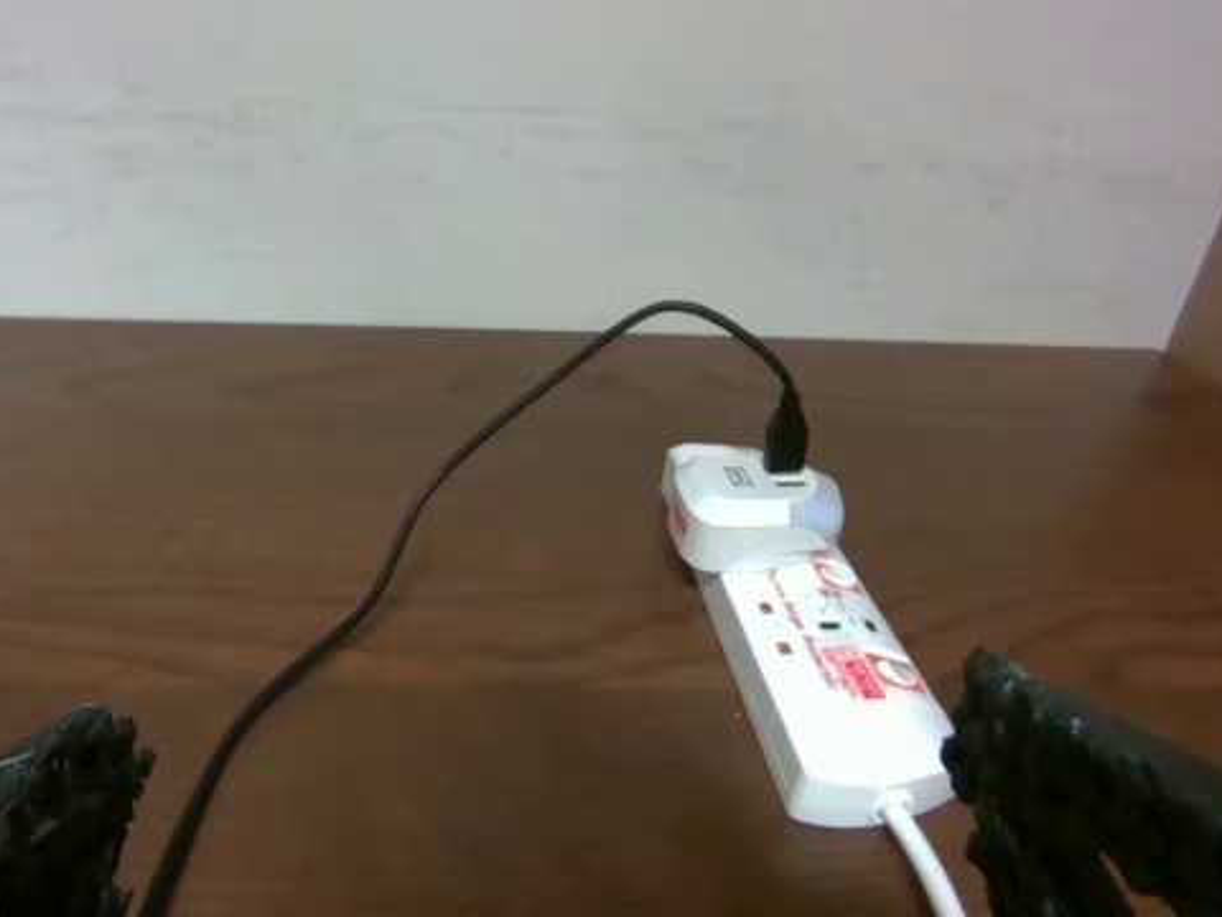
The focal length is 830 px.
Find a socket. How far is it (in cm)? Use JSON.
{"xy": [805, 658], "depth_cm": 30.8}
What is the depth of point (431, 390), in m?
0.537
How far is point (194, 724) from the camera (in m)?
0.301
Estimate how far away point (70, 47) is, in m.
0.518
